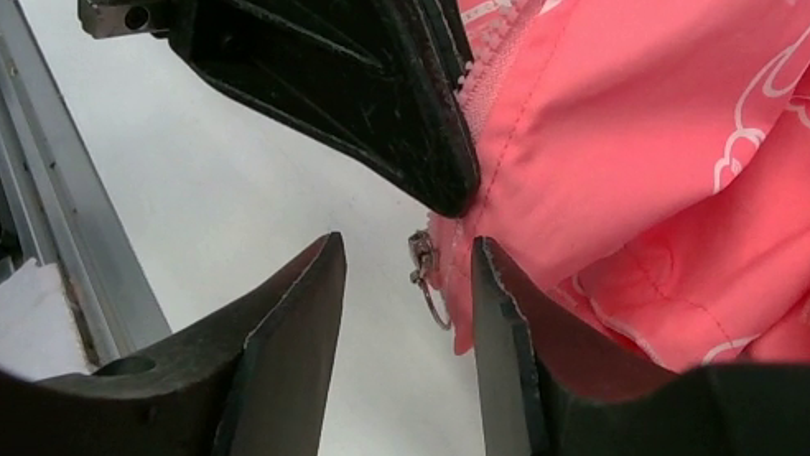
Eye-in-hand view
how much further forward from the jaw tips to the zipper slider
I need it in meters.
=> 0.015 metres.
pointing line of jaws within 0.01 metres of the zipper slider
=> No.
